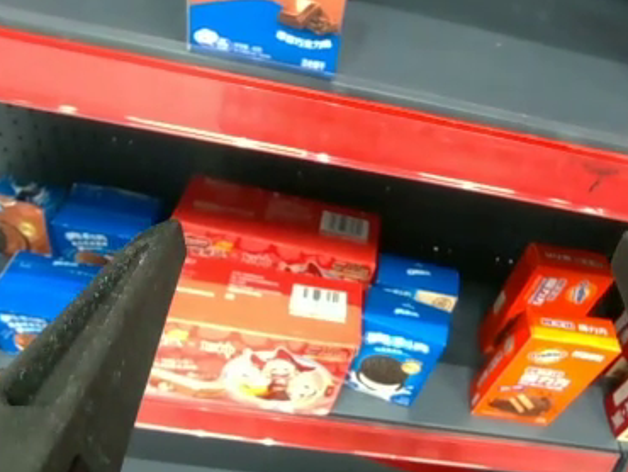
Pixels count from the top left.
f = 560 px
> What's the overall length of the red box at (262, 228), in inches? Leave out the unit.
9.1
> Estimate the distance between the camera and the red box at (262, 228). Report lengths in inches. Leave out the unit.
25.1
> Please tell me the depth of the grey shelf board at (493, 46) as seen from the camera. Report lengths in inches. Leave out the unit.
16.5
